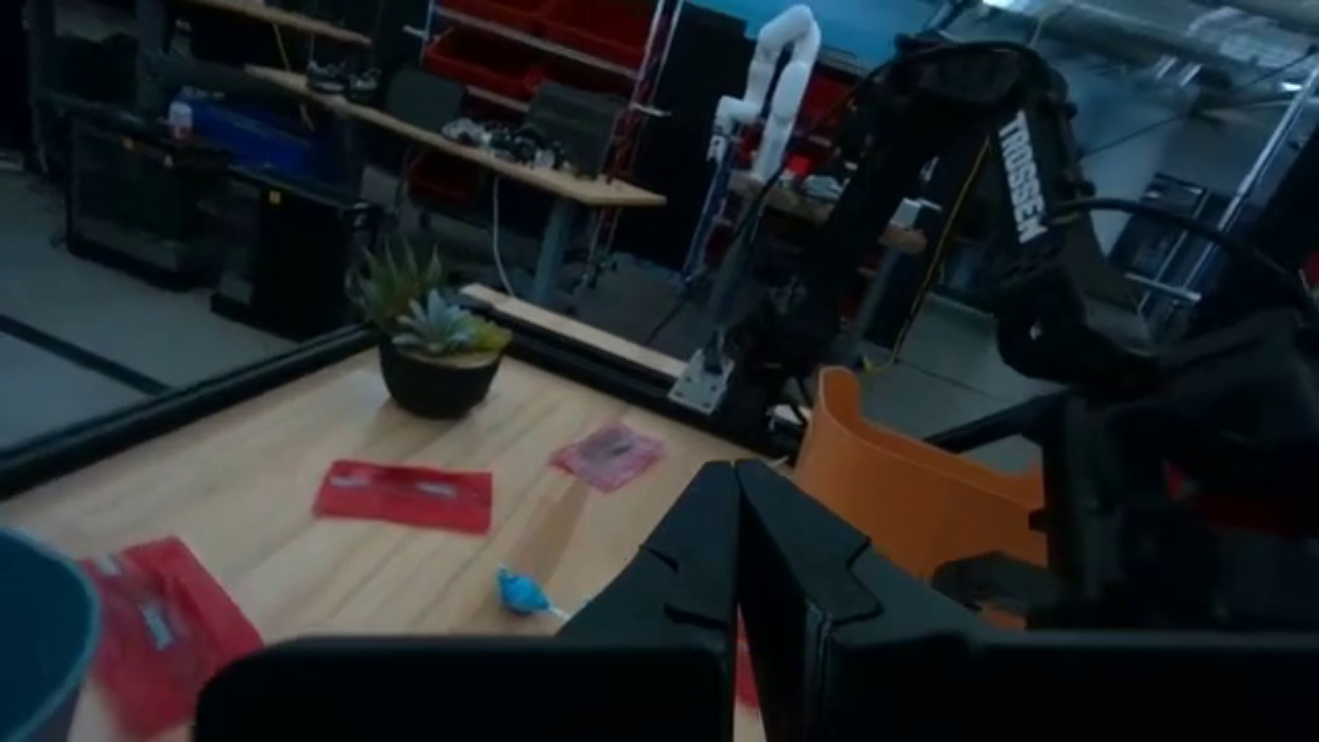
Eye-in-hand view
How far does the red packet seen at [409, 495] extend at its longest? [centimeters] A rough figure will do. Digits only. 11
